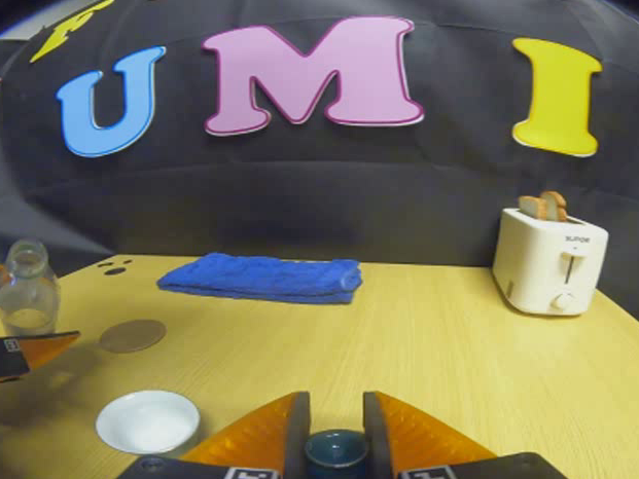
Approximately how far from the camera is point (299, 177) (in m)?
0.61

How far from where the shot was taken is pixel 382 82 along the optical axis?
0.51 m

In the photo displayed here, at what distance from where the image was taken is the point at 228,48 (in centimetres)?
52.4

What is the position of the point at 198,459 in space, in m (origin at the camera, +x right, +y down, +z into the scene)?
(-0.038, 0.072, 0.072)

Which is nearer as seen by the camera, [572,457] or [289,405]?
[289,405]

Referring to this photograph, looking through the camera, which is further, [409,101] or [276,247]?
[276,247]

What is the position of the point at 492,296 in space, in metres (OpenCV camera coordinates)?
(0.295, 0.104, 0.497)

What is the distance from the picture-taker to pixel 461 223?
1.951 feet

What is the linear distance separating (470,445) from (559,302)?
1.436 ft

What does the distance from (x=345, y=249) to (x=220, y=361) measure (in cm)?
37.6

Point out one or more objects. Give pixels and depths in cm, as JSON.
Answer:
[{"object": "table", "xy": [476, 362], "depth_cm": 32.2}, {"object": "dark lid", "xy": [335, 454], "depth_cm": 8.6}]

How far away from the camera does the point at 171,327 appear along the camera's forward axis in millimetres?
441

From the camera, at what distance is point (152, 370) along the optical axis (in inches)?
13.16

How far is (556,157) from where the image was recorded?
1.605 ft

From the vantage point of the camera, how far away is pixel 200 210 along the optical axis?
0.67 metres

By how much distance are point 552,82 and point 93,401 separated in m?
0.89

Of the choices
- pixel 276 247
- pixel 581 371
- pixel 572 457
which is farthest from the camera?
pixel 276 247

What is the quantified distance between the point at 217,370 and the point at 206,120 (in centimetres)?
51.3
